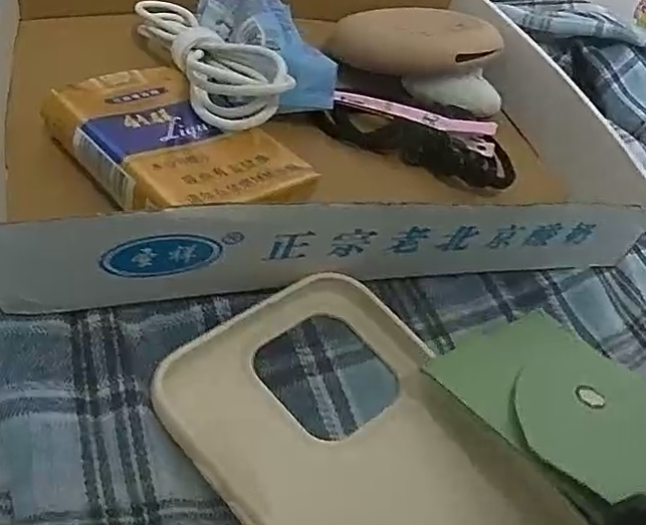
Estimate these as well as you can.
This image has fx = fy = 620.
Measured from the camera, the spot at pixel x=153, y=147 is 18 centimeters away.
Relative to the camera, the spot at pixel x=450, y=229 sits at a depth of 18 centimeters.
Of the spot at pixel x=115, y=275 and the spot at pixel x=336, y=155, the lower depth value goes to the spot at pixel x=115, y=275.
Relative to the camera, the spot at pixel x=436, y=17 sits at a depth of 29 centimeters.
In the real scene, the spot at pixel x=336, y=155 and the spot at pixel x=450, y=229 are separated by 7 centimeters, point to point.
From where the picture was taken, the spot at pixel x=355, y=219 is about 17 centimeters away.
